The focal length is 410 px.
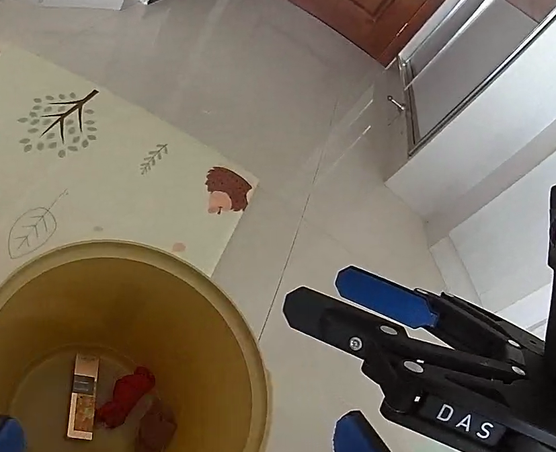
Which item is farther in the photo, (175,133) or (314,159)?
(314,159)

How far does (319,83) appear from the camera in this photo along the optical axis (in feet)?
5.116

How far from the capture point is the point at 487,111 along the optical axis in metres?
1.075

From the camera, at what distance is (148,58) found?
3.546 ft

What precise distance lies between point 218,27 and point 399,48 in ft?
3.842

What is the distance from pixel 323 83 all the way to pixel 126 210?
1.110 meters

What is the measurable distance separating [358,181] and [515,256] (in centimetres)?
54.5

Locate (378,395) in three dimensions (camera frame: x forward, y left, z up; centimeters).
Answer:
(84.6, -23.8, -35.9)

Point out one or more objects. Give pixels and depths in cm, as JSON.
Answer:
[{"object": "tiled floor", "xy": [312, 79], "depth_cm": 154.8}, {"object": "tan carton", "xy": [84, 399], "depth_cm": 46.6}, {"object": "brown scrap", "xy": [156, 429], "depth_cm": 48.7}, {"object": "red crumpled scrap", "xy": [128, 395], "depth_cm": 49.9}, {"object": "yellow trash bin", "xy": [249, 342], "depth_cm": 40.3}]

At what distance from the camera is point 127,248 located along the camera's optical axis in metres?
0.386

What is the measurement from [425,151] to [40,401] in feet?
3.984

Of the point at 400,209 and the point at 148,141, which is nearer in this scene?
the point at 148,141

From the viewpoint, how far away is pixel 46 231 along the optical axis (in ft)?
2.041

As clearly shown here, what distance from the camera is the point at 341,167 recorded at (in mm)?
1260

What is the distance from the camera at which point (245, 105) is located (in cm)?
117.3

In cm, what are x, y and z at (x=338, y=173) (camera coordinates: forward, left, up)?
(122.8, -18.3, 15.7)

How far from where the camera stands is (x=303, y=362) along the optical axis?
0.777 metres

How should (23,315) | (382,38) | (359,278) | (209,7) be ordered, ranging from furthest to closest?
1. (382,38)
2. (209,7)
3. (23,315)
4. (359,278)
